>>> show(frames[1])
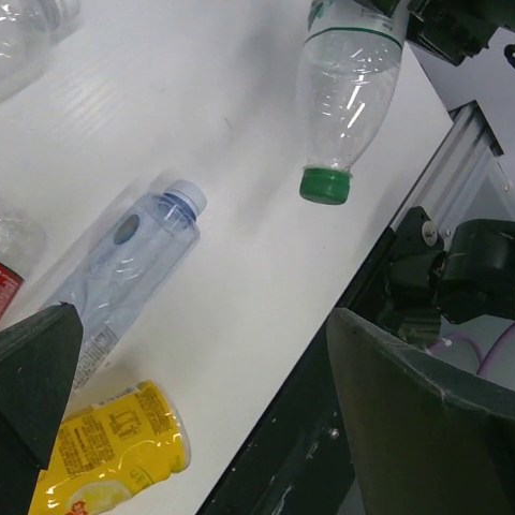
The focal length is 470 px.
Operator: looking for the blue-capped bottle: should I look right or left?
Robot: Left.
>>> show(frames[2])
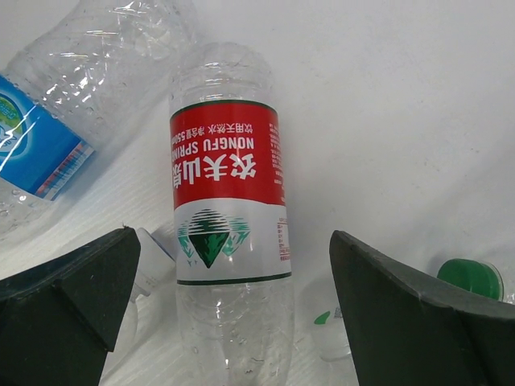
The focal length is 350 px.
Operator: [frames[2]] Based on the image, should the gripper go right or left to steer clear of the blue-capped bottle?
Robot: Right.
